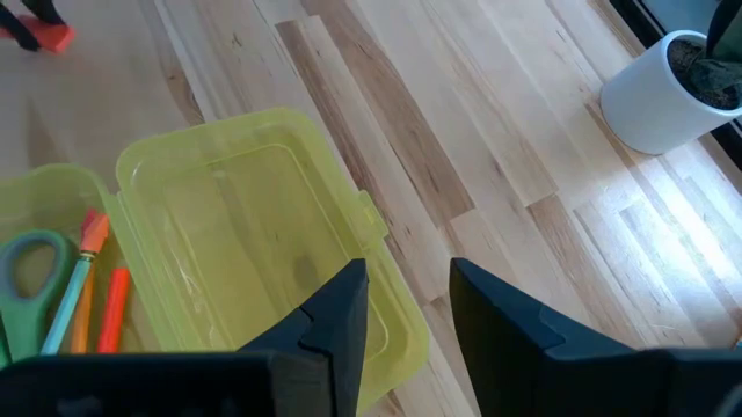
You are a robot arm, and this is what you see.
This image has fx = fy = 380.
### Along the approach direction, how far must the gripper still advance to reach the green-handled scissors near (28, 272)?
11.1 centimetres.

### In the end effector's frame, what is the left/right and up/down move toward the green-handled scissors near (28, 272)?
23.3 centimetres to the left, 6.4 centimetres down.

